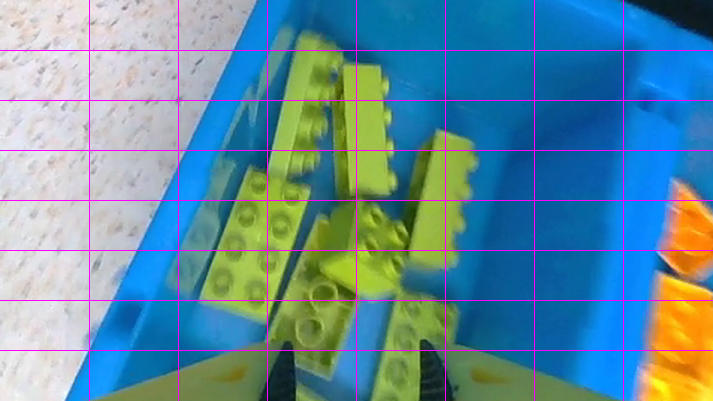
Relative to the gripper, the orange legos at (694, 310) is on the right.
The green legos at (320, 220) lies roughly 180 mm from the fingertips.
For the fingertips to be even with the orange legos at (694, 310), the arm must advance 161 mm.
